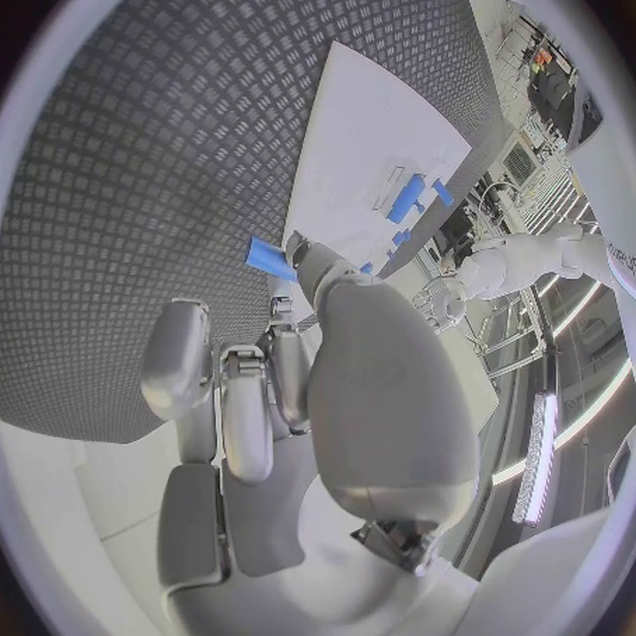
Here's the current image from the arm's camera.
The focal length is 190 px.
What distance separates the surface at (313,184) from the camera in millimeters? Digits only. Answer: 148
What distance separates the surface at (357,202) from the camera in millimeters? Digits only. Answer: 204
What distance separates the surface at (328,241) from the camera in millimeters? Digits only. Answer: 237
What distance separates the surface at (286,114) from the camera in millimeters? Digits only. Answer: 91
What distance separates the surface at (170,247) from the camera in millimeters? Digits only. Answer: 107
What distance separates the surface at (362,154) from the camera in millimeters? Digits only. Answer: 148
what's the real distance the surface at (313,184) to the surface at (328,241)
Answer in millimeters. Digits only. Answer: 92
